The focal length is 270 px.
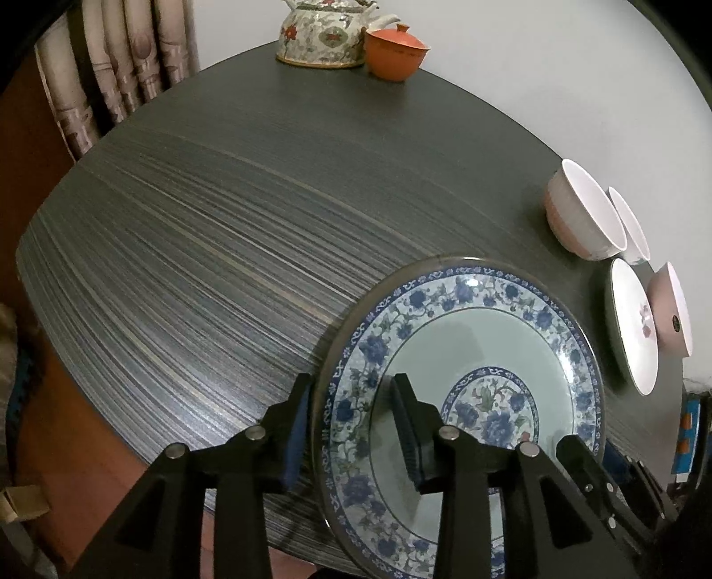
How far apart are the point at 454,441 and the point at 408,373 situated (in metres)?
0.062

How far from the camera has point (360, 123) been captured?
23.1 centimetres

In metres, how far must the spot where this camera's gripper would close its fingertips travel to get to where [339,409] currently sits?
0.021

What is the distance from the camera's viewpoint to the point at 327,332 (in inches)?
6.04

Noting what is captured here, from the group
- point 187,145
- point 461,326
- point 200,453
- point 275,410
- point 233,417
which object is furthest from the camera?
point 187,145

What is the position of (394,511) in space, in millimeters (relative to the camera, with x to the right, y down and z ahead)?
(20, 98, 102)

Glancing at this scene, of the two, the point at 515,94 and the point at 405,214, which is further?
the point at 515,94

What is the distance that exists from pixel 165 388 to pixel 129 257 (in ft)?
0.314

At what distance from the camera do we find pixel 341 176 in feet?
0.648

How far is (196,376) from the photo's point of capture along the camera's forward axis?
0.129 meters

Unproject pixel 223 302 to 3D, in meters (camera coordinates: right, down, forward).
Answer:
(-0.075, -0.001, 0.147)

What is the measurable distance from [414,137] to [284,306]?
218 mm

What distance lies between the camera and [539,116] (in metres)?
0.302

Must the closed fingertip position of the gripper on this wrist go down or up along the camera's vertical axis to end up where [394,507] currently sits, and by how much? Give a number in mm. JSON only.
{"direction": "down", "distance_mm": 61}

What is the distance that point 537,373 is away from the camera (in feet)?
0.476

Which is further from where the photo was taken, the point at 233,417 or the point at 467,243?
the point at 467,243

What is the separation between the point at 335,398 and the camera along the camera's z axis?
0.377 ft

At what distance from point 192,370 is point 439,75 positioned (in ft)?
1.751

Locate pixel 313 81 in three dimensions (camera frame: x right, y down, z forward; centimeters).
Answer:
(-4.9, -27.4, 25.5)

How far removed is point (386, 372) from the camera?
12.8 centimetres

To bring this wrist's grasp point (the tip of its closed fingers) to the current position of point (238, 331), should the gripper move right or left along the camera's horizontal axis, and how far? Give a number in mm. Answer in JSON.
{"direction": "left", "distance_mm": 63}

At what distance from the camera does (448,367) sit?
0.138 metres

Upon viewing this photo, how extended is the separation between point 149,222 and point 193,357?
0.361 ft

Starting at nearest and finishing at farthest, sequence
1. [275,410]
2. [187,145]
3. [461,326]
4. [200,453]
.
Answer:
[200,453] < [275,410] < [461,326] < [187,145]

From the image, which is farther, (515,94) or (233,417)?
(515,94)

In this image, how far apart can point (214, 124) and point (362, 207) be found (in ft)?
0.580

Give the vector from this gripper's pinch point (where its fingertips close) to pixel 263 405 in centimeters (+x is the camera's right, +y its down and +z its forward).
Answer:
(-4.6, 1.9, 0.1)
